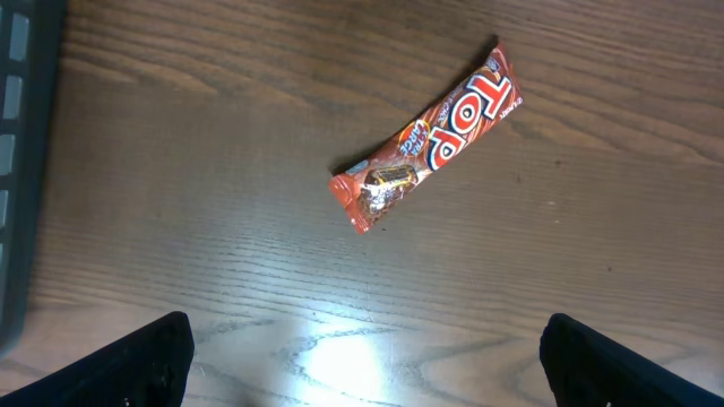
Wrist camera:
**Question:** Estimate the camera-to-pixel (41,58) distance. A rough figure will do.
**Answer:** 247 millimetres

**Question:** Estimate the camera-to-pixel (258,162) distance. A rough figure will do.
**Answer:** 295 millimetres

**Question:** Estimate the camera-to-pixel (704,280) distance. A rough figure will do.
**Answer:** 351 millimetres

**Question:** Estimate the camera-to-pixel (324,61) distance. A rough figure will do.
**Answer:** 289 millimetres

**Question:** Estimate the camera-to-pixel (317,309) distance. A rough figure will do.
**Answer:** 317 millimetres

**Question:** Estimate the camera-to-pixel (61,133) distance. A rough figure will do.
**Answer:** 277 millimetres

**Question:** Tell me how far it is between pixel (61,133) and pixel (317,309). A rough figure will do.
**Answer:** 242 millimetres

